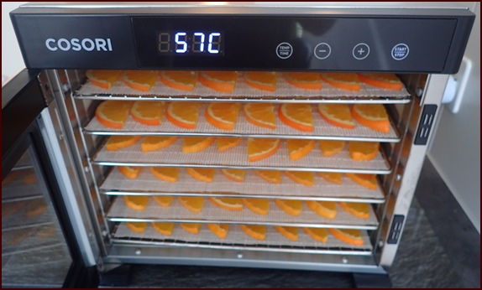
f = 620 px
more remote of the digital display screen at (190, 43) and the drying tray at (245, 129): The drying tray
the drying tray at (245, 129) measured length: 29.4 centimeters
